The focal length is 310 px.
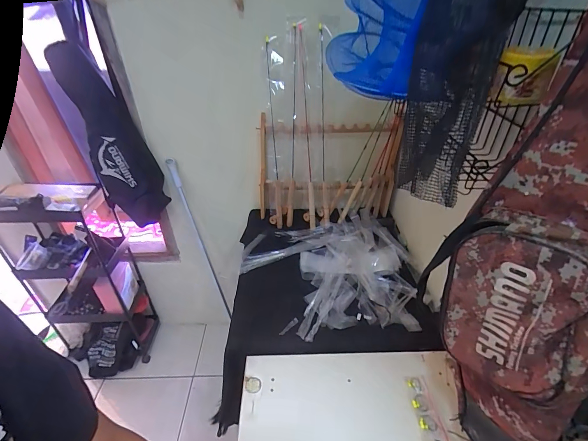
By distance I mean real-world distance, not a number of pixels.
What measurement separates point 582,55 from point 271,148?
795 millimetres

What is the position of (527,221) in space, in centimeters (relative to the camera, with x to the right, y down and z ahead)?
(25.6, 0.2, 34.3)

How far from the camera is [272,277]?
92.3 cm

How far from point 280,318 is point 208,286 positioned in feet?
2.217

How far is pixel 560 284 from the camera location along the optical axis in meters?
0.316

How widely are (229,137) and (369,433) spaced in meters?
0.986

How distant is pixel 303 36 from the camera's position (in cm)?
81.6

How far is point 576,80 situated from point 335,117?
756 mm

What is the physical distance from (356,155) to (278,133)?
0.288 meters

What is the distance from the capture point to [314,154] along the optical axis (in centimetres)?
105.6

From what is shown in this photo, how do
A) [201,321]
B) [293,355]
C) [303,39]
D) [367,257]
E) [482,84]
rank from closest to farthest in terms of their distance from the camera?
[482,84]
[293,355]
[303,39]
[367,257]
[201,321]

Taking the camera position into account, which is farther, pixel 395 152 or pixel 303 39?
pixel 395 152

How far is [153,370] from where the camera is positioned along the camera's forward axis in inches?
55.55

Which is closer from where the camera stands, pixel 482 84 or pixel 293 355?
pixel 482 84

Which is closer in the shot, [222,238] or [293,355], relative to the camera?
[293,355]

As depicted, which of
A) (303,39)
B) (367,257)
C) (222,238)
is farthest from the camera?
(222,238)

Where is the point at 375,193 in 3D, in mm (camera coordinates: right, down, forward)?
(297, -100, 1138)

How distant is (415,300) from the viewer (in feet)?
2.705

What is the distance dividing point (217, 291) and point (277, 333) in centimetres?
68.3

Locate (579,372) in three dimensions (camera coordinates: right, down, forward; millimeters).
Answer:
(304, 162, 333)

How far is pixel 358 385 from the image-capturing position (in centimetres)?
68.2

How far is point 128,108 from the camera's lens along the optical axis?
3.189ft

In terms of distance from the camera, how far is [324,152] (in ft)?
3.518
